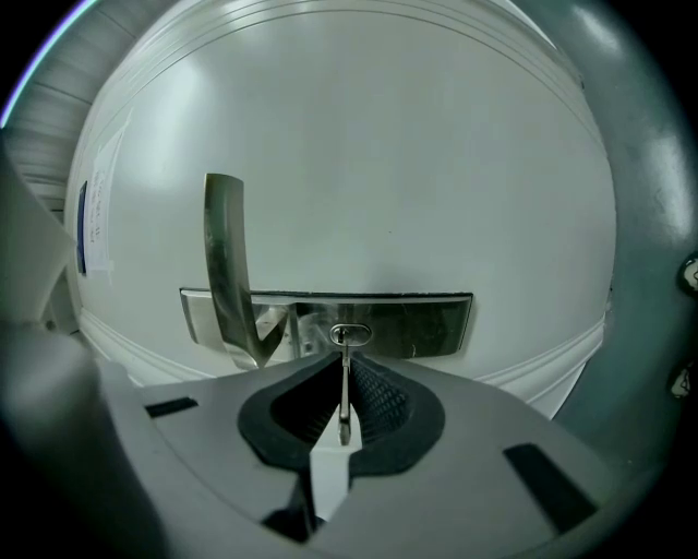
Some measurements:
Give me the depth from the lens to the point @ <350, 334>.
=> 144 mm
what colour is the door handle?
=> silver
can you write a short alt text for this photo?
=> a fisheye view from a gripper facing a pale door with a metal handle and a key in its lock.
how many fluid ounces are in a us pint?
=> there are 16 us fluid ounces in a us pint.
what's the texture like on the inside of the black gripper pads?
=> it's covered in a fine grid of small raised bumps or dimples.
